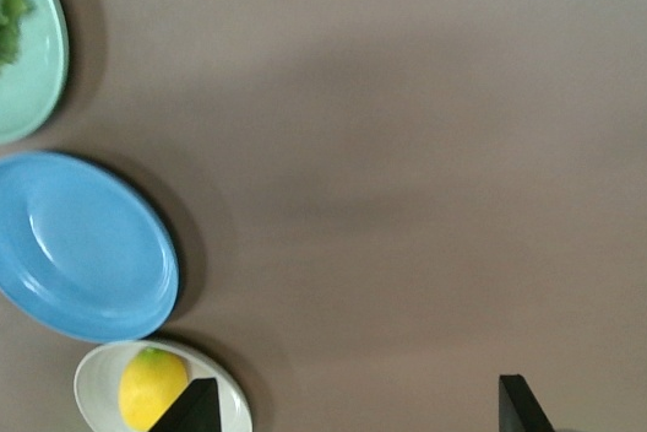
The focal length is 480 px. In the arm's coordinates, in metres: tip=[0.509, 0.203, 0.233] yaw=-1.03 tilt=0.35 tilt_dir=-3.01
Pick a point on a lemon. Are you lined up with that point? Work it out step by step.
Lemon: at (152, 385)
Going straight down, the gripper lands at: (418, 159)
Error right in the picture ≈ -0.250 m
Error up in the picture ≈ -0.223 m
Picture right, in the arm's axes = (cos(yaw), sin(yaw)) = (cos(-1.03), sin(-1.03)) = (0.515, -0.857)
Picture up, in the arm's axes = (-sin(yaw), cos(yaw)) = (0.857, 0.515)
Move = error right × picture right + error up × picture up = -0.250 × (0.515, -0.857) + (-0.223) × (0.857, 0.515) = (-0.320, 0.099) m
New position = tip + move = (0.509, 0.203) + (-0.320, 0.099) = (0.189, 0.302) m
Length of the move = √((-0.320)² + 0.099²) = 0.335 m
Lined up (within 0.02 m)? 0.335 ≥ 0.02, so no
